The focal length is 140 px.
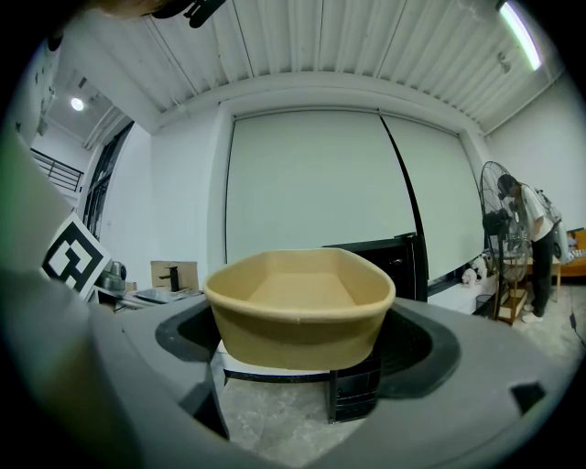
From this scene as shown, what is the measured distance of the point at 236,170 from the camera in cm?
122.1

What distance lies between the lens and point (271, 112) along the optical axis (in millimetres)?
1300

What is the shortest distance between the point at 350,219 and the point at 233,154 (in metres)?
1.302

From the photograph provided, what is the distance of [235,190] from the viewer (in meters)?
1.191

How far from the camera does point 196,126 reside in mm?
1102

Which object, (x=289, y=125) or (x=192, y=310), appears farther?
(x=289, y=125)

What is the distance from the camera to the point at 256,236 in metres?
1.119

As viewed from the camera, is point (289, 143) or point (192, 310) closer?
point (192, 310)

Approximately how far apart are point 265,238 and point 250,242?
13.8 cm

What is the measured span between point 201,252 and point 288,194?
2.710 ft

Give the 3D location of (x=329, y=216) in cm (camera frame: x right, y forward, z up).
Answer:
(27.5, 110.4, 12.3)

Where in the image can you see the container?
[298, 301]

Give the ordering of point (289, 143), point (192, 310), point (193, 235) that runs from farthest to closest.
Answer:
point (289, 143)
point (193, 235)
point (192, 310)

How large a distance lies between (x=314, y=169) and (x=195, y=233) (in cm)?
111.9

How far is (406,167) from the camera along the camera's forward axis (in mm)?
1121

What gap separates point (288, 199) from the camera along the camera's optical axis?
114.6 cm

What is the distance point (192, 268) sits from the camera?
34.32 inches

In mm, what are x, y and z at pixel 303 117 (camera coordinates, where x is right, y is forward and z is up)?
(89, 1276, 1262)
